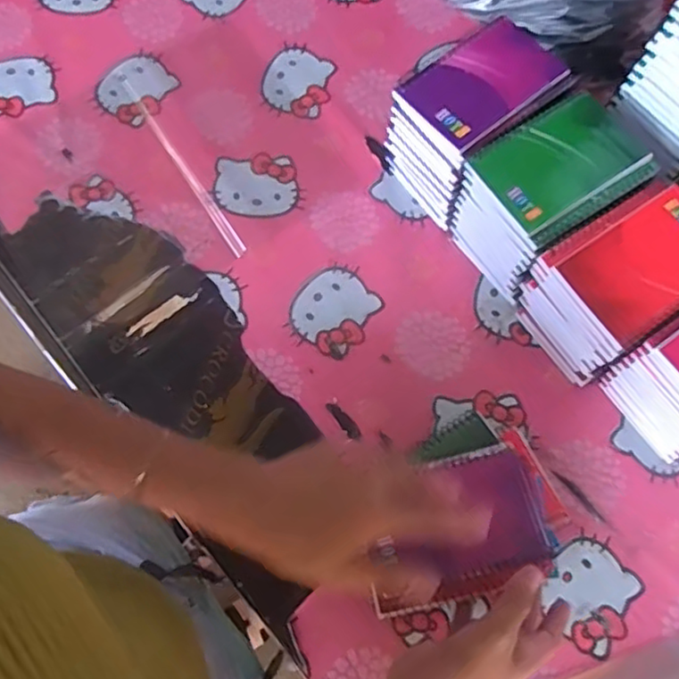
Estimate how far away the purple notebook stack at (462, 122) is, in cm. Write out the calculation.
Edge pixels: (528, 34), (400, 183)
Real size: about 18.1 cm
Size in pixels = sqrt((528 - 400)^2 + (183 - 34)^2) = 196 px
Focal length: about 660 px
Depth = focal length * real size / size in pixels = 660 * 18.1 / 196 = 60.9 cm
